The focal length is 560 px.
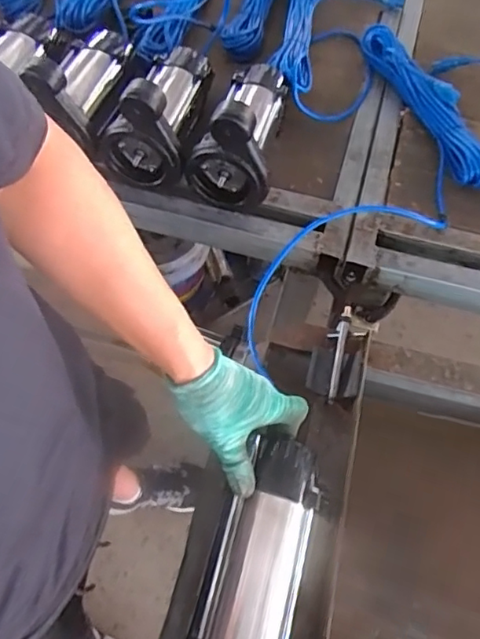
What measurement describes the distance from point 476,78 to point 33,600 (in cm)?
104.0

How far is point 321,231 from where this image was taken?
2.699 ft

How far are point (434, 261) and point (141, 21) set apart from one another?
0.647m

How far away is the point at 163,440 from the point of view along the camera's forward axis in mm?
1456

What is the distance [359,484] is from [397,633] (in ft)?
0.611

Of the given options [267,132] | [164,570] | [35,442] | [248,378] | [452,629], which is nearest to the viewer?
[35,442]

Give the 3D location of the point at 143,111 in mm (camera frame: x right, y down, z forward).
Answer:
(-130, -281, 732)

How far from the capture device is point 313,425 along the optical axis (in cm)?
68.4

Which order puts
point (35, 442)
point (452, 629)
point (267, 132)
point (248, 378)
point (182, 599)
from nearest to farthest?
point (35, 442)
point (248, 378)
point (182, 599)
point (452, 629)
point (267, 132)

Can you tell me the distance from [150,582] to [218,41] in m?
1.192

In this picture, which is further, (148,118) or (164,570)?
(164,570)

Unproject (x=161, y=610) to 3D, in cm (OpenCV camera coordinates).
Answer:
(-18.0, 66.6, 132.7)

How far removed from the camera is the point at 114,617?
129.5 centimetres

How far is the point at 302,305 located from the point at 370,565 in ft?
1.255

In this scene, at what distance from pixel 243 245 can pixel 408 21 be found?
906 mm

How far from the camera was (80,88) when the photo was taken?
919 mm

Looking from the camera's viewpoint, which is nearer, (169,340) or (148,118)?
(169,340)

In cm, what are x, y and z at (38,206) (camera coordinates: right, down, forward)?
(-15.6, -8.8, 42.8)

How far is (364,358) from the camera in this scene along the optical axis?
0.695 meters

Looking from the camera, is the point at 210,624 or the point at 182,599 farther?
the point at 182,599

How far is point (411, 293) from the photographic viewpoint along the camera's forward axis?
82.7cm

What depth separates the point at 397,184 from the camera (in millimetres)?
871

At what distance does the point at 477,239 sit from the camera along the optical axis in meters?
0.828
